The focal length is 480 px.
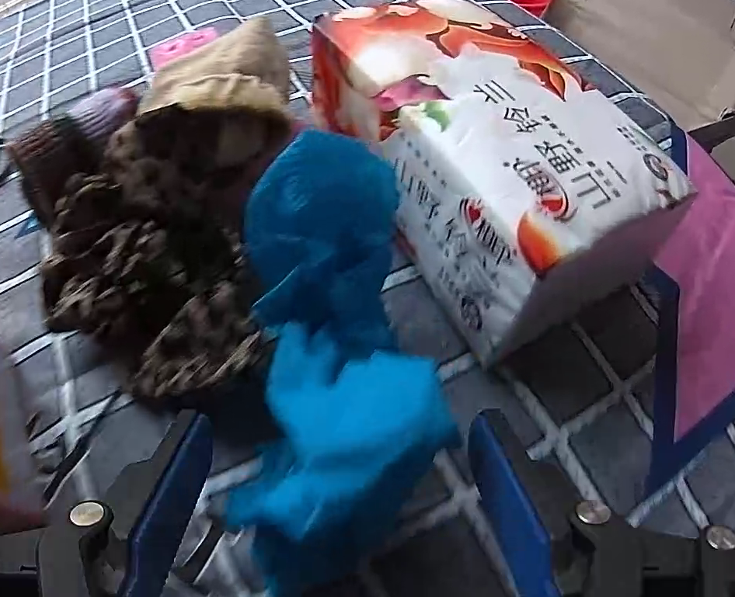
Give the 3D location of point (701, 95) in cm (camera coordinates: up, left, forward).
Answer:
(31.6, -53.0, 56.5)

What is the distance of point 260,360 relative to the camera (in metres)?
0.145

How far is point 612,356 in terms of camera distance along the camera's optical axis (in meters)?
0.172

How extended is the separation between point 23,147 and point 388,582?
0.220 m

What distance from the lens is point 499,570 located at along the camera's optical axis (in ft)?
0.430

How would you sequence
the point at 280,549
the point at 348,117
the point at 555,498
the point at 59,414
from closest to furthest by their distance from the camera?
1. the point at 555,498
2. the point at 280,549
3. the point at 59,414
4. the point at 348,117

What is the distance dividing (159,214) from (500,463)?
0.423 feet

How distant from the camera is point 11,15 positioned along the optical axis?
0.361 metres

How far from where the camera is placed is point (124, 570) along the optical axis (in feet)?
0.200

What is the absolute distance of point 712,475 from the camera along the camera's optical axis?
145mm

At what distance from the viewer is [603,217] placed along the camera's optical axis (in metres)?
0.128

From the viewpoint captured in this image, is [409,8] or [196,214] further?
[409,8]

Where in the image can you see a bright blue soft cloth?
(336, 356)

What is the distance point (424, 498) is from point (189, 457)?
8.0 centimetres

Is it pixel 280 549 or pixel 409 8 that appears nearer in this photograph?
pixel 280 549

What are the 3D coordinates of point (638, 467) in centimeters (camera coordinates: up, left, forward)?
(-6.2, -10.1, 14.8)

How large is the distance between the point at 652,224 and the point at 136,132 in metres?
0.181

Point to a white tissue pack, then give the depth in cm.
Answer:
(498, 154), 13.7 cm

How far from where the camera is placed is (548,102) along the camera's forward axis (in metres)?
0.153
